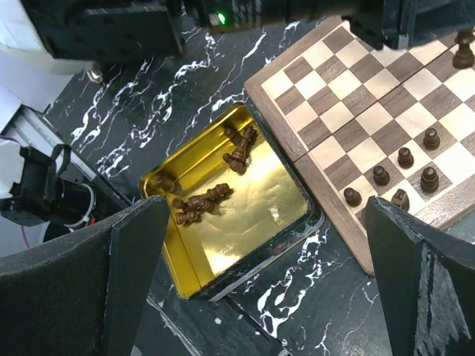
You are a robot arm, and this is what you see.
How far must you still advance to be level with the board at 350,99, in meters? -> 0.229 m
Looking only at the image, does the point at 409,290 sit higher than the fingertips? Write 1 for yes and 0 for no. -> 0
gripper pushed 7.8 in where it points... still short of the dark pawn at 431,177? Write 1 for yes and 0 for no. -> 0
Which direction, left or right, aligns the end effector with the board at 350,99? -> right
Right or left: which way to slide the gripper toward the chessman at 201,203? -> left
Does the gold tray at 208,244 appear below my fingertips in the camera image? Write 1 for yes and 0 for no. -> 1
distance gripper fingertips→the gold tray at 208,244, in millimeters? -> 304 mm
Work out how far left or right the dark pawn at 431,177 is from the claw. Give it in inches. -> 5.3 in right
